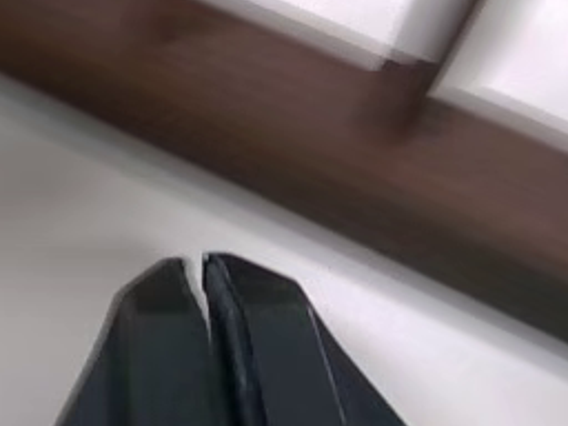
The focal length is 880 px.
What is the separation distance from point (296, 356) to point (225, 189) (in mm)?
62

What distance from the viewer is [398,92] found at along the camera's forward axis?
141 mm

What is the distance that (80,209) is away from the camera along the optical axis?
0.408ft

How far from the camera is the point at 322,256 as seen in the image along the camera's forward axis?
0.133 meters

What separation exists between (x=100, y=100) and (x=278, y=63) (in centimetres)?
2.9

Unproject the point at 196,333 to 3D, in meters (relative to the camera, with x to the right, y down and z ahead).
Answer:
(-0.008, 0.011, 0.078)

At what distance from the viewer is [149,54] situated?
5.33 inches

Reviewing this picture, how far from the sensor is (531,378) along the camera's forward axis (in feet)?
0.427

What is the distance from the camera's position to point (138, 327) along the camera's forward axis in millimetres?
78

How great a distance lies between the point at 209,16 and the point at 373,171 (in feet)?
0.125

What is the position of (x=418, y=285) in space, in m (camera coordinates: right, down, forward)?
(0.019, 0.011, 0.135)

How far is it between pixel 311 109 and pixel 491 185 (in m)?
0.028

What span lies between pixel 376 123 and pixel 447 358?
36 mm

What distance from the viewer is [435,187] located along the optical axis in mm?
132

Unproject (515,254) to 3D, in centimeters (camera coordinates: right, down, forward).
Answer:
(3.1, 0.6, 13.0)

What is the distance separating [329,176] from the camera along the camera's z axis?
0.132 m

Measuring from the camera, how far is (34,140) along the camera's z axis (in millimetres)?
130
